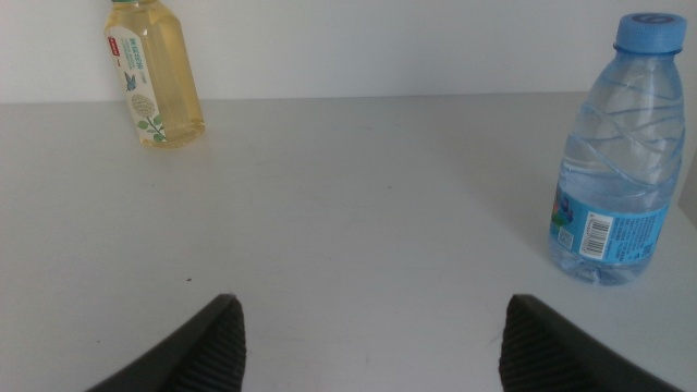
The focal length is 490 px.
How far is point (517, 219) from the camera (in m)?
0.40
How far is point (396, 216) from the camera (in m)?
0.41
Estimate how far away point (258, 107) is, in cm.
61.4
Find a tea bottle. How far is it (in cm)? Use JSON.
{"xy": [154, 76], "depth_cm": 49.1}
